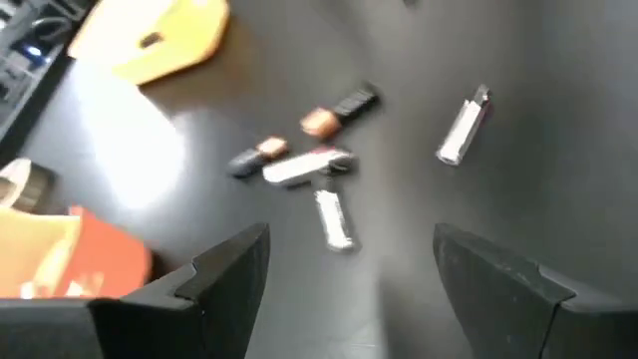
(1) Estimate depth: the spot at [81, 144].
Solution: 36.5 centimeters
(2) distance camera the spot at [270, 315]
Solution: 17.0 centimeters
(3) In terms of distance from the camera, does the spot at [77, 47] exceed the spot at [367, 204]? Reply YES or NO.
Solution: YES
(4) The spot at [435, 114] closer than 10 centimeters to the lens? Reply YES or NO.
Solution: NO
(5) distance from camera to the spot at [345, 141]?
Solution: 20.2 centimeters
